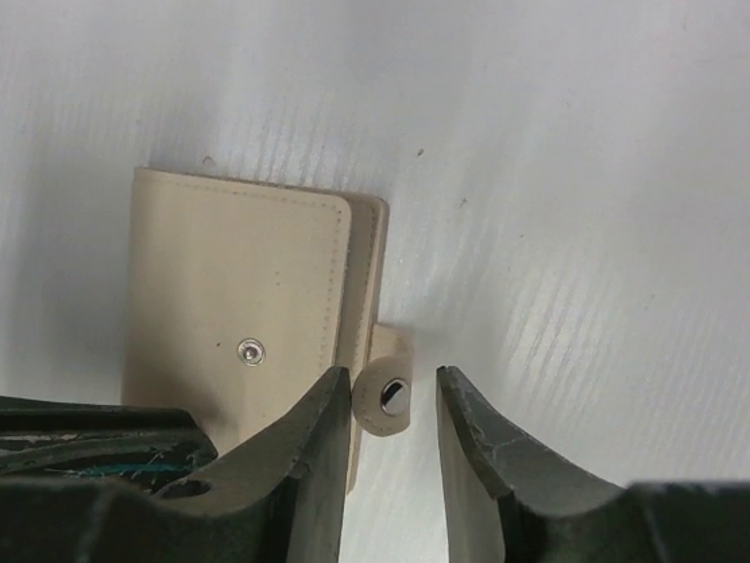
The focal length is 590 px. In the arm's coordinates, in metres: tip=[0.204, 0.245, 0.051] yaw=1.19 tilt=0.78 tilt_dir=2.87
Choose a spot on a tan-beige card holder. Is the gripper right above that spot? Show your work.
Tan-beige card holder: pixel (255, 255)
Going straight down, the gripper lands at: (406, 348)
Gap right in the image ≈ -0.046 m
Gap up in the image ≈ 0.030 m
Image right, in the arm's axes = (cos(yaw), sin(yaw)) = (cos(1.19), sin(1.19)) = (0.372, 0.928)
Image up, in the arm's axes = (-sin(yaw), cos(yaw)) = (-0.928, 0.372)
Move = gap right * image right + gap up * image up = -0.046 * (0.372, 0.928) + 0.030 * (-0.928, 0.372) = (-0.045, -0.032) m
New position = tip + move = (0.204, 0.245) + (-0.045, -0.032) = (0.159, 0.213) m
Length of the move = sqrt((-0.045)^2 + (-0.032)^2) = 0.055 m
Lined up (within 0.02 m)? 0.055 >= 0.02, so no
